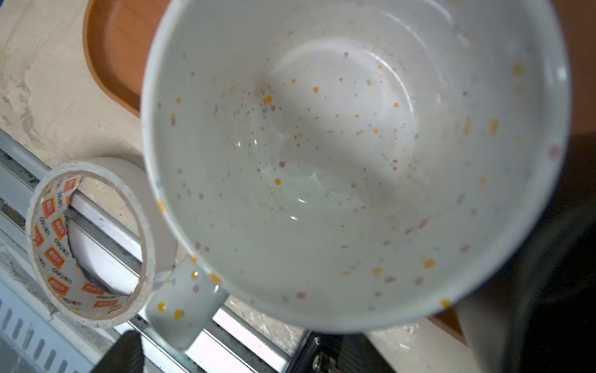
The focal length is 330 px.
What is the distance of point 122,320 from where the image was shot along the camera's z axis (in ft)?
0.570

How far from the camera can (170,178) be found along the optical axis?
0.083 m

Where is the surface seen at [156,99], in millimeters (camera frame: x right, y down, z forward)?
(-36, -21, 78)

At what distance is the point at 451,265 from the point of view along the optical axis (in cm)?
7.8

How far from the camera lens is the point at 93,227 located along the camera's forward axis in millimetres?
199

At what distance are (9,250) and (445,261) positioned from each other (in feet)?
0.871

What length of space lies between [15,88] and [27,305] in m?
0.142

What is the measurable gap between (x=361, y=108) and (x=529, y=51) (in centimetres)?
9.0

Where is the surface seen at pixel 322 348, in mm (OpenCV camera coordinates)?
(11, 76, 173)

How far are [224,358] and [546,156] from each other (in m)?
0.186

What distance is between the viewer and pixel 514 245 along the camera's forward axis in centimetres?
7.1

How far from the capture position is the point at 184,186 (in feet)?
0.288

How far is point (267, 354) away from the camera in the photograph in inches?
7.59

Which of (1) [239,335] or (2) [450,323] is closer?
(2) [450,323]

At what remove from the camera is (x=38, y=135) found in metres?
0.189

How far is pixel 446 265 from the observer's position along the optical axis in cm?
7.9

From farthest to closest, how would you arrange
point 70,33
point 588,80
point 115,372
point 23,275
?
point 23,275
point 70,33
point 588,80
point 115,372

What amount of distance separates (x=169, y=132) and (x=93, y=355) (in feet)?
0.652

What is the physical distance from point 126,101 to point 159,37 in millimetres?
112

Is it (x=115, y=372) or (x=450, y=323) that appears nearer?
(x=115, y=372)

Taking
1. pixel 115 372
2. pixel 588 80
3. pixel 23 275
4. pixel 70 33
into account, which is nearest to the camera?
pixel 115 372

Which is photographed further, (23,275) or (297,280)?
(23,275)

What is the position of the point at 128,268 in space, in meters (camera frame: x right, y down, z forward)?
(-0.109, 0.050, 0.198)
